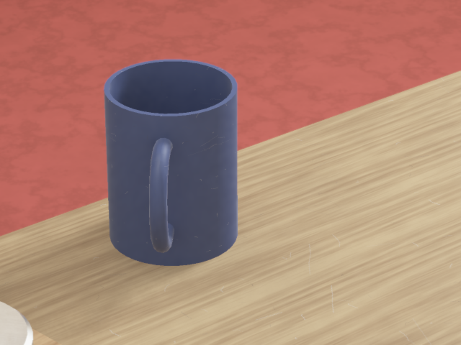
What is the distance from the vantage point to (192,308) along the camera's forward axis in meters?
1.006

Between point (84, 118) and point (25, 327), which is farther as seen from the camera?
point (84, 118)

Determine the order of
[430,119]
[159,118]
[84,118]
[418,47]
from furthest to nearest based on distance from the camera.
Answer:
[418,47], [84,118], [430,119], [159,118]

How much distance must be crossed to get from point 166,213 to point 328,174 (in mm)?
183

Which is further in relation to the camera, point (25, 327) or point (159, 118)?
point (159, 118)

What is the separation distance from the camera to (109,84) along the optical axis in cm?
103.8

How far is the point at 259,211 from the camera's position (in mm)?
1104

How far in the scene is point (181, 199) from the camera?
1.027 metres

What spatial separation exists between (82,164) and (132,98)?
1751 mm

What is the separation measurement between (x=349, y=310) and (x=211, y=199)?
4.05 inches

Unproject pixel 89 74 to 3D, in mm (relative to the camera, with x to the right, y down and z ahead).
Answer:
(-241, -169, 3105)

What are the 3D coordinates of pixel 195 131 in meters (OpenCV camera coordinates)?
(-0.019, -0.023, 1.009)

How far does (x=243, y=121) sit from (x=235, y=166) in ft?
6.221

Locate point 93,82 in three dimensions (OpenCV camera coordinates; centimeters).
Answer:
(-23.3, -15.4, 307.7)

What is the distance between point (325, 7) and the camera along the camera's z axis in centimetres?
336.3

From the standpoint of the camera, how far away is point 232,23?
3.299m

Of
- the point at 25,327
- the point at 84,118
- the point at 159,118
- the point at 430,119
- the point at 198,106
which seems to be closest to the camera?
the point at 25,327

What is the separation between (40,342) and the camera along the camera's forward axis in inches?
38.42

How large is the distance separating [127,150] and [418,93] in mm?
299

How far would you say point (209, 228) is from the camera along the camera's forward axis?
104.3cm

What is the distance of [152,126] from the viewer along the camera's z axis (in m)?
1.006

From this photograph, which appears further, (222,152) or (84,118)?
(84,118)

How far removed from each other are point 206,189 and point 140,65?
0.289ft
